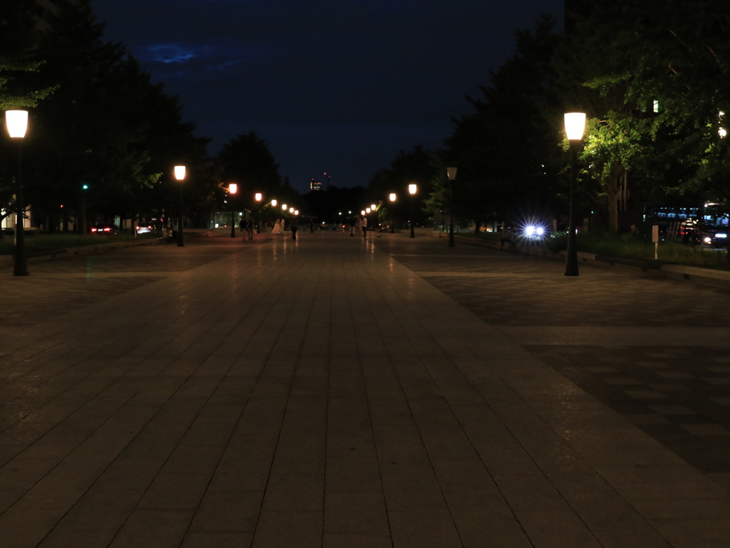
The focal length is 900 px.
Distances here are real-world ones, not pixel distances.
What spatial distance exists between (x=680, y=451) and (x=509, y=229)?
165 ft

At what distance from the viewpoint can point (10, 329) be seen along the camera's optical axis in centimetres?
1264

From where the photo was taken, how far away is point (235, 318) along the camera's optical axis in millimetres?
14098

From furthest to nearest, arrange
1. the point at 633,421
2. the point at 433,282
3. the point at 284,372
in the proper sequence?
the point at 433,282 > the point at 284,372 > the point at 633,421

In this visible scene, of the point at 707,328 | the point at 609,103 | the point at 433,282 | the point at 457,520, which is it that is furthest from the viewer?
the point at 609,103

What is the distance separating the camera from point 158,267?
89.6 feet

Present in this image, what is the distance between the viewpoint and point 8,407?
7.64 m

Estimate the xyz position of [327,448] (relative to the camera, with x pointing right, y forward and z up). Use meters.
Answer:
(-0.26, 6.30, -1.22)

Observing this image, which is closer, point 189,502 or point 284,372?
point 189,502

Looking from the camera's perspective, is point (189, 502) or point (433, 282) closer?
point (189, 502)

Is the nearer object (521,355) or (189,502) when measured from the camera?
(189,502)

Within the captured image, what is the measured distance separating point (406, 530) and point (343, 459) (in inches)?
56.4

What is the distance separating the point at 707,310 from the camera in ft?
49.9

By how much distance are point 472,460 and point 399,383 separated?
2.78m

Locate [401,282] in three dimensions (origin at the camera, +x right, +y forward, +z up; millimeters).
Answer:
(850, 21318, -208)

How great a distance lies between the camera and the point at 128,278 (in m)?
22.5

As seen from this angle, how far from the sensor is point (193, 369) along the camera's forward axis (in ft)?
31.2

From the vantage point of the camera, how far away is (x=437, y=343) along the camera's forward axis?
11435 mm

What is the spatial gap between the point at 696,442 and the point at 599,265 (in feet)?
71.7

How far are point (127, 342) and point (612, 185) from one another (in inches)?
1196

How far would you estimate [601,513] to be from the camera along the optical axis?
16.2ft

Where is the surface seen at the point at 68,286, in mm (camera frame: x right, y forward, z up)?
(-6551, 19931, -284)

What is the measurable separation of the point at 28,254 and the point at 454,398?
24.7 m
